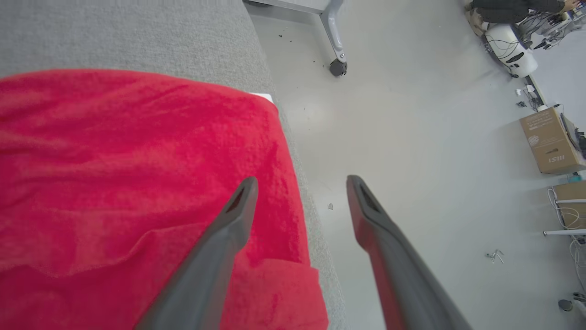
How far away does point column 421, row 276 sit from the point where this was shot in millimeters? 62 mm
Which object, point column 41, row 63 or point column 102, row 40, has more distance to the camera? Point column 102, row 40
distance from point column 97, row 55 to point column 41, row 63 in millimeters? 31 mm
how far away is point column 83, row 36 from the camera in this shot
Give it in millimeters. 145 mm
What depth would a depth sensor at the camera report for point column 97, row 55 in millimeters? 147 mm
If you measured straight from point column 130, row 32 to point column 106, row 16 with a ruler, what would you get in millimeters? 18 mm
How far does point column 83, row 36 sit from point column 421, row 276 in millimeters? 228 mm
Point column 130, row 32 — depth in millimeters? 165 mm
